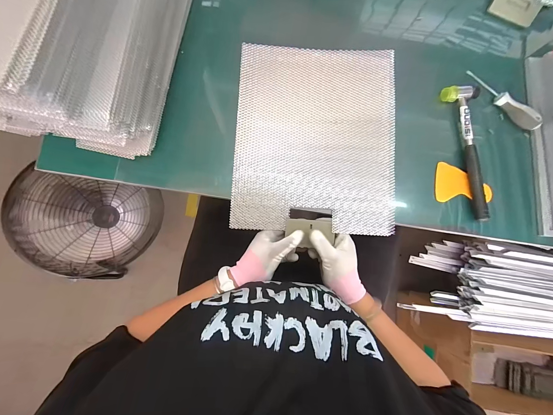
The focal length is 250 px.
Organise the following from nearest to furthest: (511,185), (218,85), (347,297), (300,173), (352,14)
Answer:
(347,297), (300,173), (511,185), (352,14), (218,85)

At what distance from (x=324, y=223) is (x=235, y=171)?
0.177 metres

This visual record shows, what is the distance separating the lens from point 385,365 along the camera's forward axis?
0.250 m

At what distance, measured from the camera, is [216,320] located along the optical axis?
0.259 m

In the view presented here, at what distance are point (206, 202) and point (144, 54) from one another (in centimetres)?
33.9

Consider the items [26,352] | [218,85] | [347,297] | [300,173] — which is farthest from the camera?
[26,352]

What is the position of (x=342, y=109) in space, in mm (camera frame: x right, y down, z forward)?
(118, -175, 438)

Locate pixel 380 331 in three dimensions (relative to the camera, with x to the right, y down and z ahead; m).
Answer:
(0.163, 0.195, 0.385)

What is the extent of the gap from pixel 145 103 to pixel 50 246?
2.209 feet

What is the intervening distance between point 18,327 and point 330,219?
6.029 ft

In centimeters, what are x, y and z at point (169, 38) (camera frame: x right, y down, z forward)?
(-17.6, -27.7, 40.4)

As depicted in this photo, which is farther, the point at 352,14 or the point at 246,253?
the point at 352,14

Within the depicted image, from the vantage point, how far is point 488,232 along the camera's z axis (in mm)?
577

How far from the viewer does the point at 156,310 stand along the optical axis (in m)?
0.375

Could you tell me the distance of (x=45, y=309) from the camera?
1396 mm

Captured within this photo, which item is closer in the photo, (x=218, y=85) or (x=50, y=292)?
(x=218, y=85)

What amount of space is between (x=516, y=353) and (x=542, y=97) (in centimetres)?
91.1

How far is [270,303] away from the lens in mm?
294

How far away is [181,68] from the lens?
633 mm

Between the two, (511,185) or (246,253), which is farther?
(511,185)

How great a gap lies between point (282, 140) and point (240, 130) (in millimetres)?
75

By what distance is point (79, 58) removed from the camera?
289 mm

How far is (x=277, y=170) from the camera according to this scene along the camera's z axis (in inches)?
16.72
